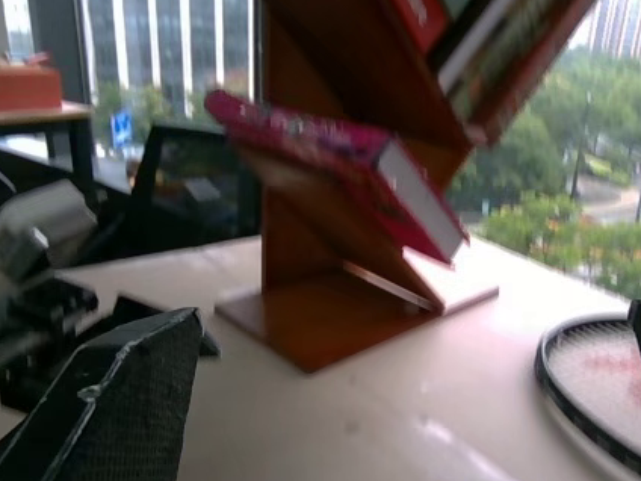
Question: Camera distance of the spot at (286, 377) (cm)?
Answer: 51.2cm

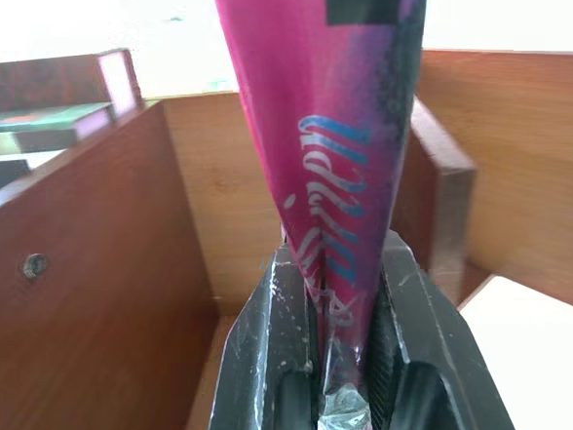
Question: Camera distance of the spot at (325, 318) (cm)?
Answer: 6.5cm

